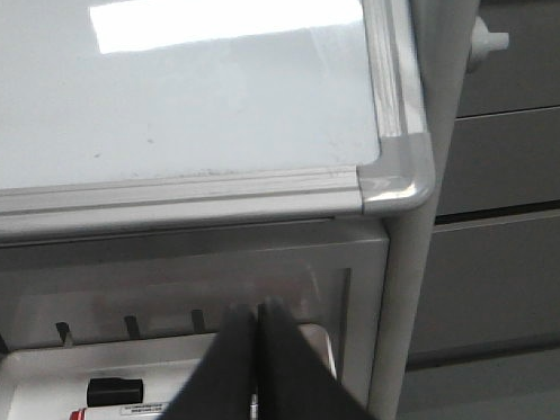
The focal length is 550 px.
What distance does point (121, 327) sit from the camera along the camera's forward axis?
0.33 metres

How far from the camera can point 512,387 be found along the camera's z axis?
1246 mm

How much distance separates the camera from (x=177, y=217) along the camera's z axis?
219 millimetres

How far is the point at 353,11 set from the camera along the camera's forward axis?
0.24 m

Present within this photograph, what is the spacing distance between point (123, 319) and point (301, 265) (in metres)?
0.12

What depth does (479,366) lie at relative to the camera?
4.085 ft

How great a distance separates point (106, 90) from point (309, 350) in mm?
169

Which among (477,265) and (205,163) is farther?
(477,265)

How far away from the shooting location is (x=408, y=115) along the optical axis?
0.758 ft

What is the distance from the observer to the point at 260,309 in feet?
0.36

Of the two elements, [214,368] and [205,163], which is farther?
[205,163]

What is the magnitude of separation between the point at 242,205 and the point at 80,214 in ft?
0.21

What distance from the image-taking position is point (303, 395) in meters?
0.08

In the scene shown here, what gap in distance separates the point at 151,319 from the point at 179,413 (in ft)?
0.88

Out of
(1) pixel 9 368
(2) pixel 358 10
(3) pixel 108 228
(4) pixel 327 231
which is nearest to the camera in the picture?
(3) pixel 108 228

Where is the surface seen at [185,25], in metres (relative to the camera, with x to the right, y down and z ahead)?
(-0.040, -0.078, 0.231)

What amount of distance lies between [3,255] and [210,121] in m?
0.12

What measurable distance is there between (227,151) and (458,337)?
99.9 centimetres

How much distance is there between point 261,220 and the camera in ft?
0.74

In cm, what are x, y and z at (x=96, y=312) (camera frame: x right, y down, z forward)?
(-10.7, 6.0, 32.2)

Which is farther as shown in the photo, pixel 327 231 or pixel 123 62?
pixel 327 231

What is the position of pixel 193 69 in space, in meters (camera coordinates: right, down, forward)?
(-0.036, -0.059, 0.229)

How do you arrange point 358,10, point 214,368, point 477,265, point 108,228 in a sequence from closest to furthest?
point 214,368 → point 108,228 → point 358,10 → point 477,265
